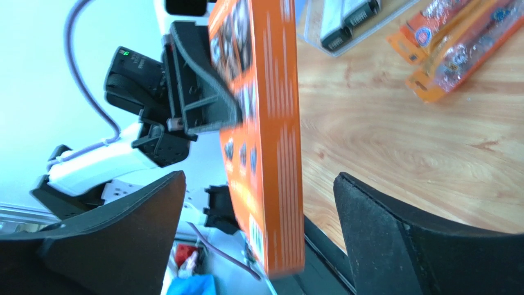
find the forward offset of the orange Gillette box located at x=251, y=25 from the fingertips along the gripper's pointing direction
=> ~47 millimeters
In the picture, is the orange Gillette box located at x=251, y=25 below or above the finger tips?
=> above
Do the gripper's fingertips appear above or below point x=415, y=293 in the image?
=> above
